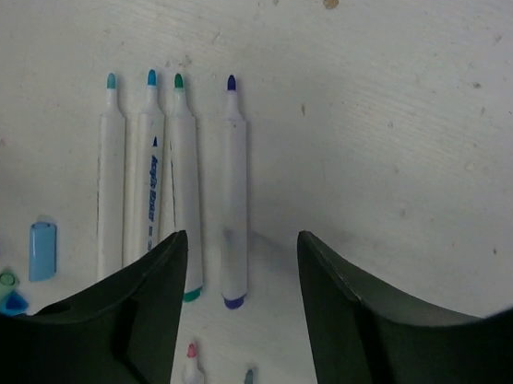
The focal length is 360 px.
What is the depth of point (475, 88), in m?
0.155
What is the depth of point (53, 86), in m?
0.186
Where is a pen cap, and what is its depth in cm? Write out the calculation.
Position in the image: (43, 232)
Edges: (42, 222), (42, 280)
Apparent size = 280 - 222 = 58 px
Real size: about 3.2 cm
Depth = focal length * real size / apparent size = 360 * 3.2 / 58 = 19.9 cm
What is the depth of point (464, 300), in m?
0.170
